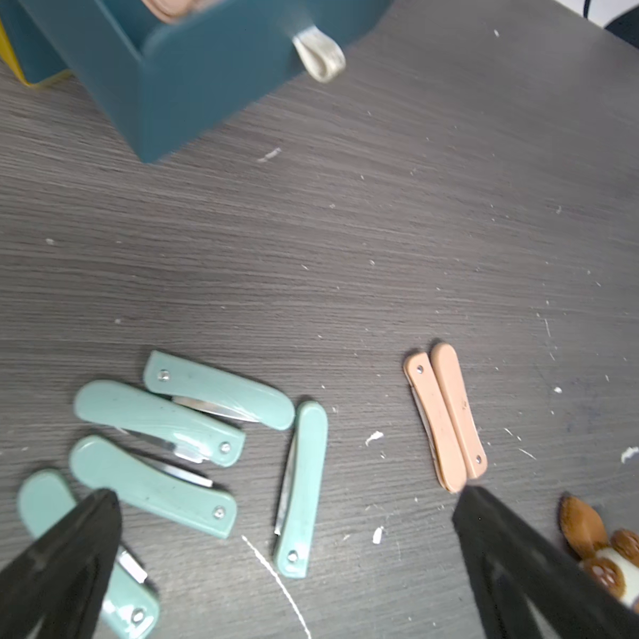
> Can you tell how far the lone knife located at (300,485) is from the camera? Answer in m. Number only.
0.229
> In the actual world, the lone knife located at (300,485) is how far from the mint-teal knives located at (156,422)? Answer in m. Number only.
0.099
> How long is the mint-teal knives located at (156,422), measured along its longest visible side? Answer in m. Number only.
0.098
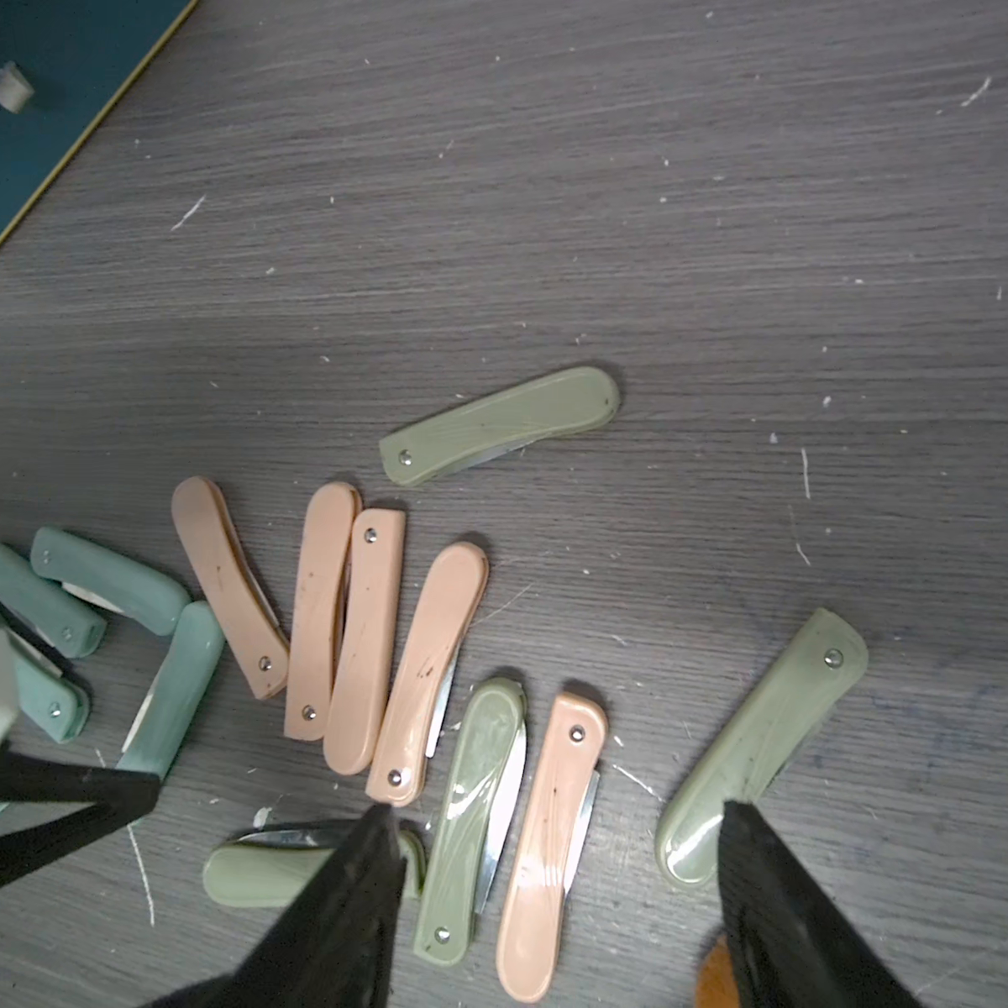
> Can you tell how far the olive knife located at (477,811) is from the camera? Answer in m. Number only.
0.214
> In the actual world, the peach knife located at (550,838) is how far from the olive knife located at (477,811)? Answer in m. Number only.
0.031
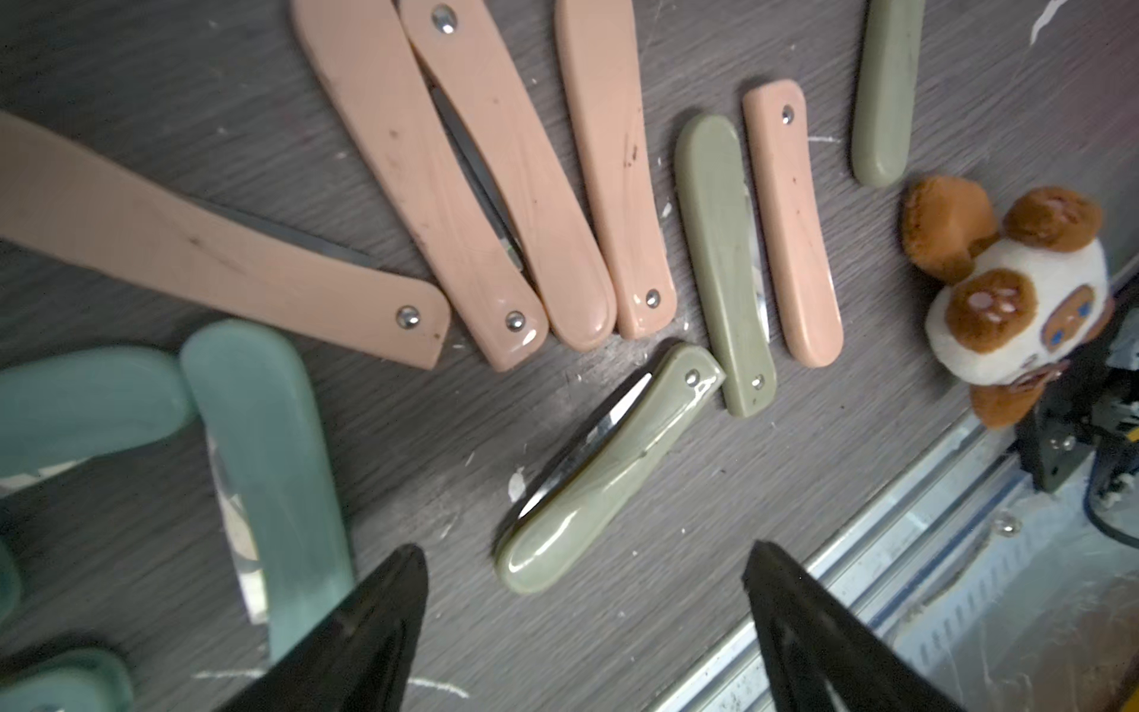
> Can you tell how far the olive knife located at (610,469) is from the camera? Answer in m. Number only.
0.134
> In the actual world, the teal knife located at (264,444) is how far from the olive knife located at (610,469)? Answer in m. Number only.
0.096
